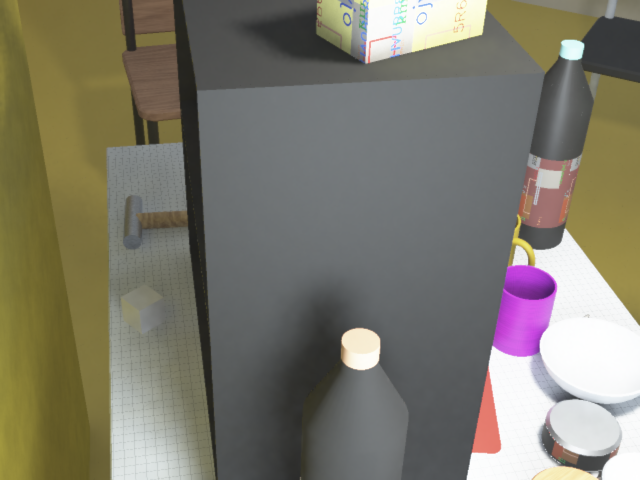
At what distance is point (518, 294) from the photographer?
3.831ft

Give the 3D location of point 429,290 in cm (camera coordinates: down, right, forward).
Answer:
(4.4, 9.6, 77.6)

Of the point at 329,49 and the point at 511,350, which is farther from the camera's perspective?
the point at 511,350

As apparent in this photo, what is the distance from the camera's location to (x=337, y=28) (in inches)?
27.20

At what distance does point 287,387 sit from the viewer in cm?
81.2

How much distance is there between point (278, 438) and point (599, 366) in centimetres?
48.0

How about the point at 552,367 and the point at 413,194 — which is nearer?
the point at 413,194

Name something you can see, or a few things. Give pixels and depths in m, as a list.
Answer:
- can [581, 435]: 0.981 m
- block [143, 309]: 1.130 m

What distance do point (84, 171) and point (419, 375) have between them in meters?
2.194

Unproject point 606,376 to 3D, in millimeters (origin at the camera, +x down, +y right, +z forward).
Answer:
(171, 359, 1105)

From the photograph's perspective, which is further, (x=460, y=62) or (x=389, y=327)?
(x=389, y=327)

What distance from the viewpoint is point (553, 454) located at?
0.990 metres

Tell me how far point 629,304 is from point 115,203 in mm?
1514

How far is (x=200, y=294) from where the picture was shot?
47.67 inches

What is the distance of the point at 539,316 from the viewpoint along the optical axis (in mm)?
1098

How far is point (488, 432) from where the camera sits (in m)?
1.026

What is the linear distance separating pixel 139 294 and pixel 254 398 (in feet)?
1.281

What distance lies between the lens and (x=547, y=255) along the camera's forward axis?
1321mm
